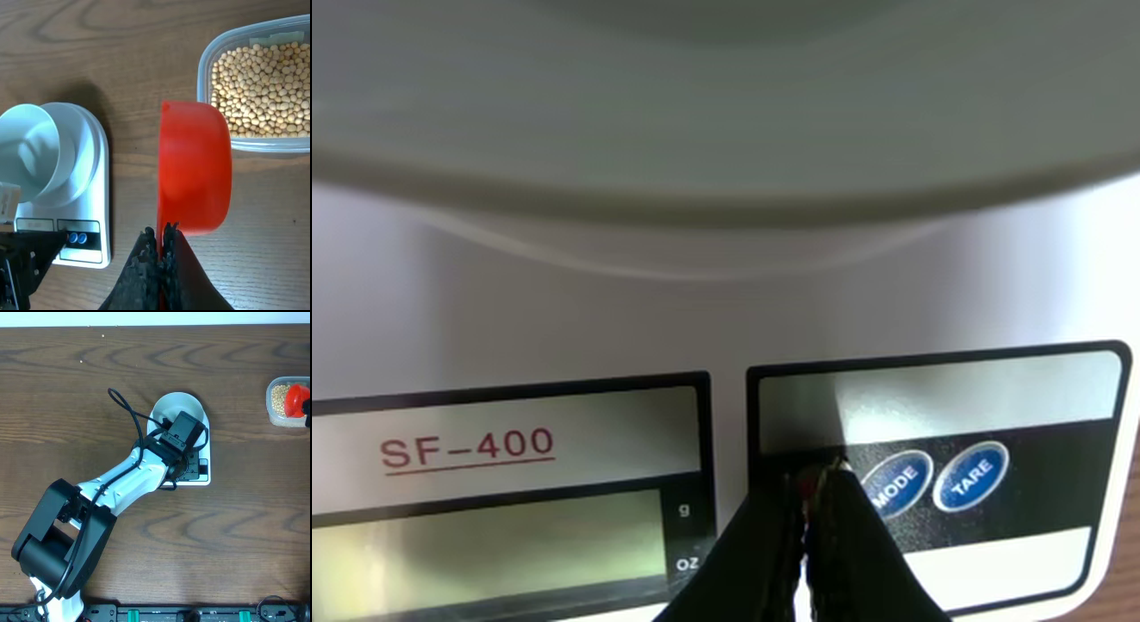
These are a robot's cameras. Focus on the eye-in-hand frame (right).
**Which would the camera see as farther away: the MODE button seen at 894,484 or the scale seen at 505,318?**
MODE button

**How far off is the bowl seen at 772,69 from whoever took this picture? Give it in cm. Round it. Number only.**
8

